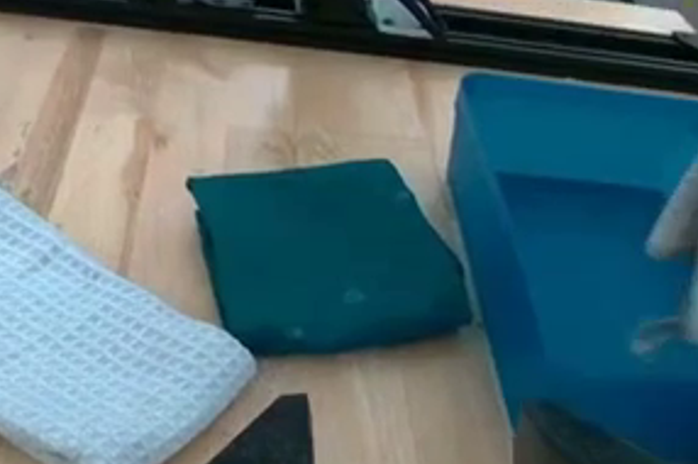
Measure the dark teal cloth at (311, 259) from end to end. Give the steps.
Physical size ≈ 12.6 cm
Opposite edges: (209, 270), (445, 246)
Size in pixels = sqrt((445 - 209)^2 + (270 - 246)^2) = 237 px
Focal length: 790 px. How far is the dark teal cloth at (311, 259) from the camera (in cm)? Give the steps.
Distance = focal length * physical size / size in pixels = 790 * 12.6 / 237 = 42.0 cm
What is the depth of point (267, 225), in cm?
42.5
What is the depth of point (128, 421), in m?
0.325
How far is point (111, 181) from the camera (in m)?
0.467
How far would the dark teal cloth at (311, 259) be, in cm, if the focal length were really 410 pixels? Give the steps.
Distance = focal length * physical size / size in pixels = 410 * 12.6 / 237 = 21.8 cm
